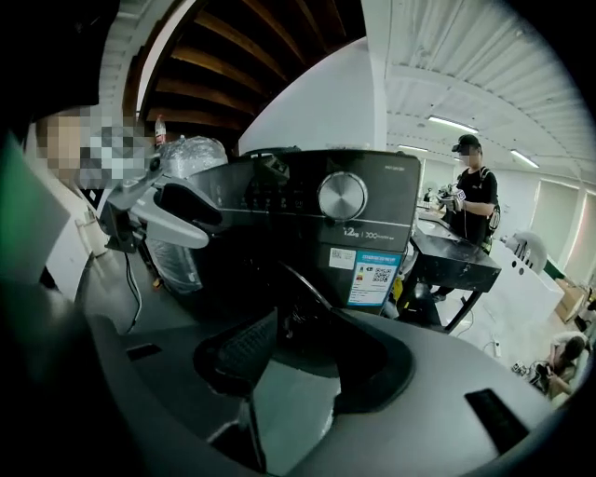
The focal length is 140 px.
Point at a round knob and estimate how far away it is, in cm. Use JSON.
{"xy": [342, 196], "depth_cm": 17.2}
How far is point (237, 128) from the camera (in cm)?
138.7
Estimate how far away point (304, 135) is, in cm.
131.8
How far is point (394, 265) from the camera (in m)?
0.196
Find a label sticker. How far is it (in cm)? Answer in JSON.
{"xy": [372, 270], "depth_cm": 20.8}
